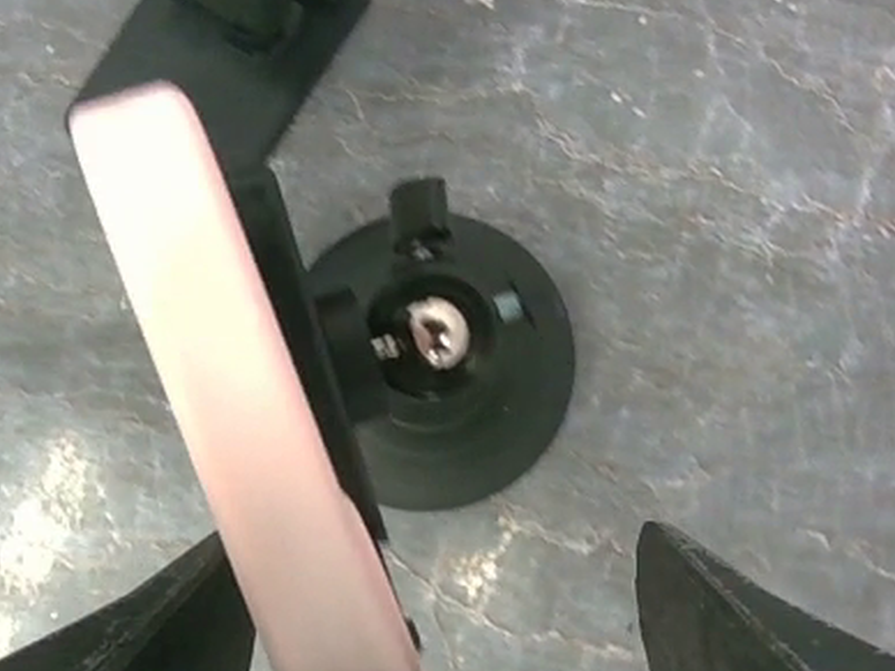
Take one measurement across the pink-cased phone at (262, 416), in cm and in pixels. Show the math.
True size: about 1.4 cm
Edge pixels: (187, 445), (305, 400)
Size in pixels = sqrt((305 - 187)^2 + (445 - 400)^2) = 126 px
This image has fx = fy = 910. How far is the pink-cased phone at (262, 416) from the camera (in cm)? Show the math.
Distance = focal length * true size / size in pixels = 910 * 1.4 / 126 = 10.1 cm
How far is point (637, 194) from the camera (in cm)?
35.3
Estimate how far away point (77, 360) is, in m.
0.34
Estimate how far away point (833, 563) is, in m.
0.36
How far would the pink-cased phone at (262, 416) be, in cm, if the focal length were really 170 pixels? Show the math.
Distance = focal length * true size / size in pixels = 170 * 1.4 / 126 = 1.9 cm
